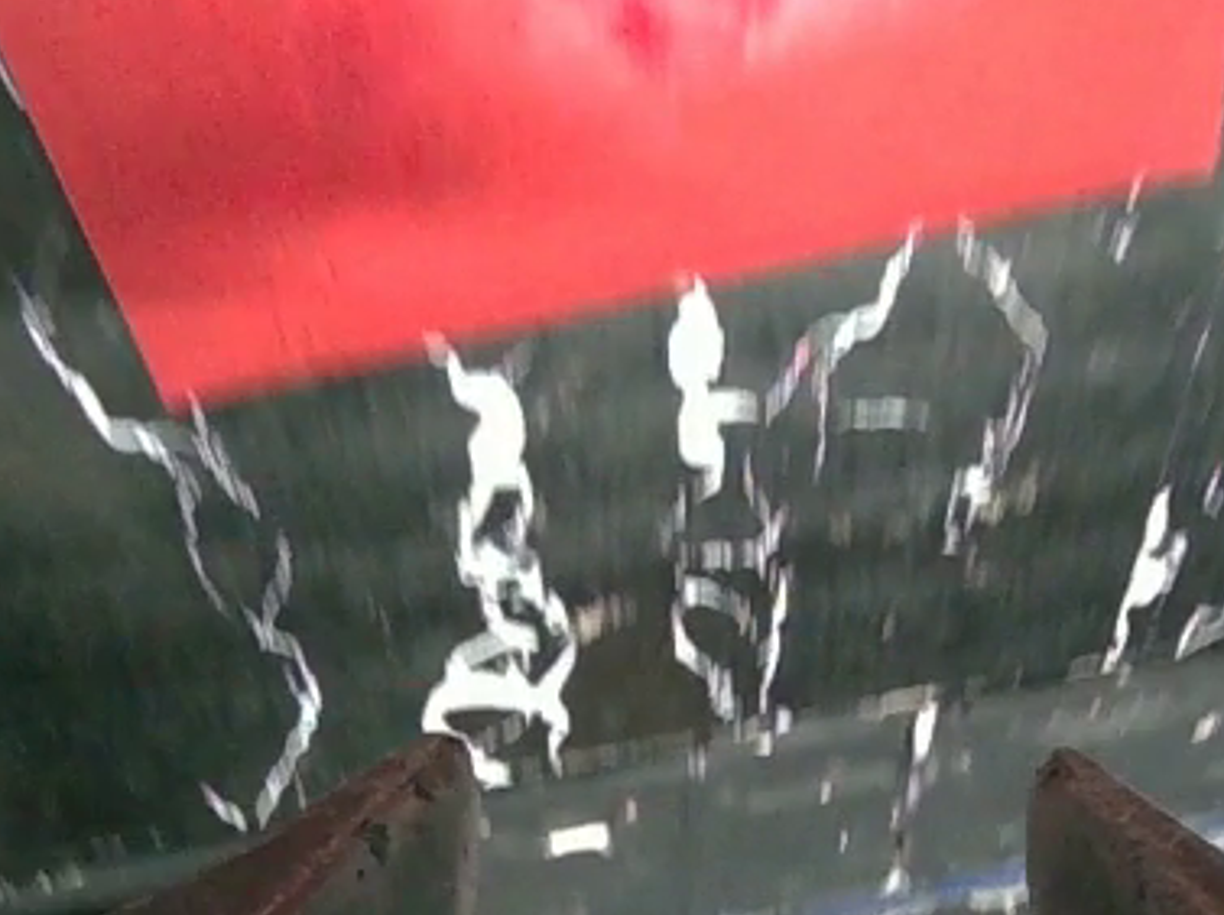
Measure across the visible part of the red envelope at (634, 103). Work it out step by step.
Physical span: about 16.8 cm
Edges: (27, 103), (1222, 103)
Apparent span = 1222 - 27 = 1195 px
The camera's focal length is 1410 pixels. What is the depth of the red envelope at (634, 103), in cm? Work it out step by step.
Distance from the camera = focal length * physical span / apparent span = 1410 * 16.8 / 1195 = 19.8 cm
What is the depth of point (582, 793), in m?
0.28
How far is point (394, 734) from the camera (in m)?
0.26
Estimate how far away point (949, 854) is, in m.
0.33
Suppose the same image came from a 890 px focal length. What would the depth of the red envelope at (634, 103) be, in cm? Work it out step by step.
Distance from the camera = focal length * physical span / apparent span = 890 * 16.8 / 1195 = 12.5 cm
